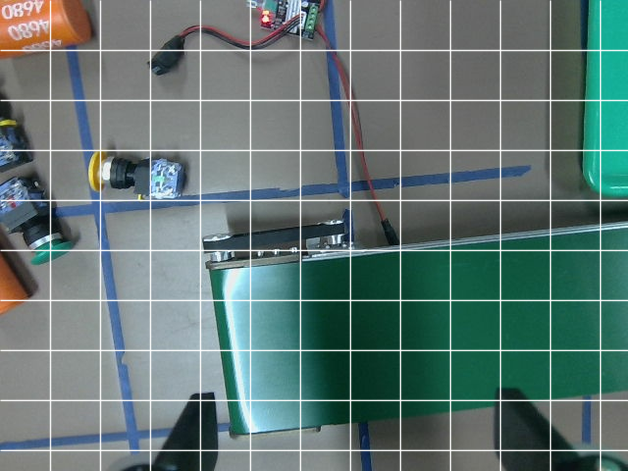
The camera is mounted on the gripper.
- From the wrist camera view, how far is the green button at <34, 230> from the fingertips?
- around 41.2 cm
